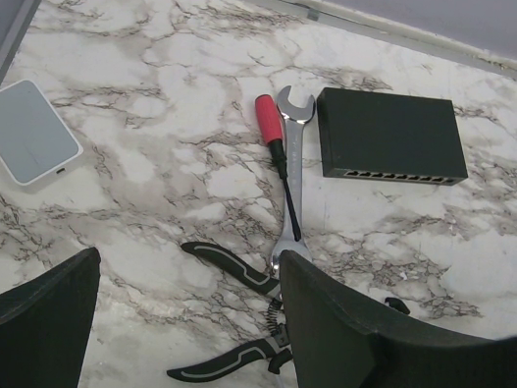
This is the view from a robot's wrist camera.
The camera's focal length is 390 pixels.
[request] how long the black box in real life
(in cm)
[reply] 16.0 cm.
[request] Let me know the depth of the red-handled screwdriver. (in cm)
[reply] 41.6 cm.
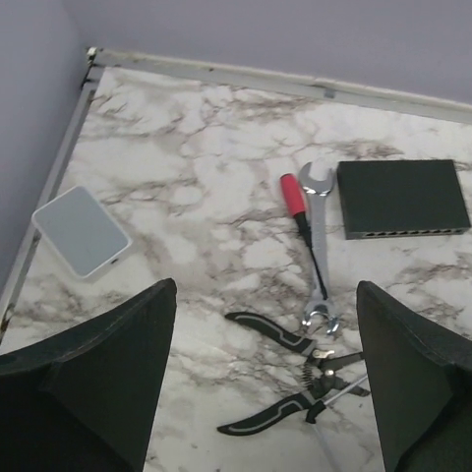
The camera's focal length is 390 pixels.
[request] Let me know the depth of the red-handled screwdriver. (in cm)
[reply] 48.5 cm.
